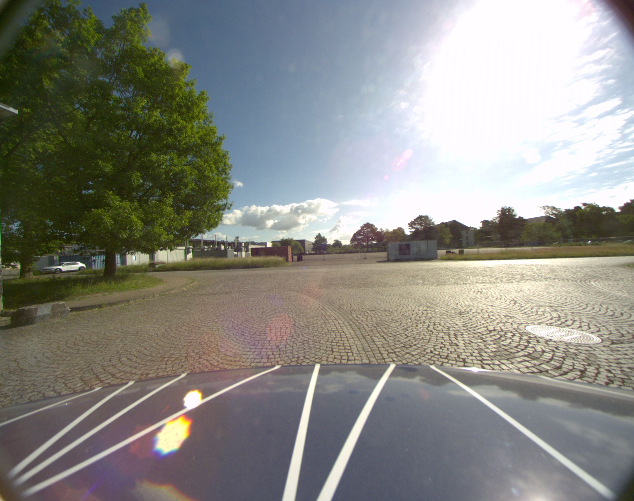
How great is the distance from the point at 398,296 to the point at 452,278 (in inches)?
190

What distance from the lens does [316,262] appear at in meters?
30.7

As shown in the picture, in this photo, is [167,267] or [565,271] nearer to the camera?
[565,271]

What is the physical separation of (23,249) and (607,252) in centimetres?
4682

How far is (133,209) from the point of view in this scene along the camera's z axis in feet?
29.1

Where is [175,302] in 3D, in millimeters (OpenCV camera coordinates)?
(-5161, 1795, 8066)

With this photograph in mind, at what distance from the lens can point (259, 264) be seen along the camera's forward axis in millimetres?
27729

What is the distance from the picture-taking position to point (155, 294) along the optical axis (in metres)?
9.48

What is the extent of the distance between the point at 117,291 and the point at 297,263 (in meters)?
23.5

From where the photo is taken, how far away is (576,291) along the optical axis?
6.80 m

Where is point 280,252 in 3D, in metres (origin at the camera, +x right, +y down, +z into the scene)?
(-5.84, -0.12, 34.80)

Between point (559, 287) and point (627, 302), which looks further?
point (559, 287)

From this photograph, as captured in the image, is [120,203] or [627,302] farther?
[120,203]

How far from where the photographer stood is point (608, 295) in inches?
247

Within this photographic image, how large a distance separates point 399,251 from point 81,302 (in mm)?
29354

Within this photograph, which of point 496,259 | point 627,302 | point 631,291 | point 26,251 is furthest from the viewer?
point 496,259

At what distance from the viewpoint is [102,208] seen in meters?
8.68

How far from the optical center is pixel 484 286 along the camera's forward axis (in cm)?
848

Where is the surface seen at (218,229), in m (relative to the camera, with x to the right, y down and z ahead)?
(-7.55, -1.78, 16.77)

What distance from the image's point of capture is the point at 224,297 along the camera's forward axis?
8.75 meters

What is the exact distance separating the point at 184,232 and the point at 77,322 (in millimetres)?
8017

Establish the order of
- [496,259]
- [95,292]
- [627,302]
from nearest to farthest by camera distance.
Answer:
[627,302]
[95,292]
[496,259]

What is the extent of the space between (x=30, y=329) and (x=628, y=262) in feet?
97.8
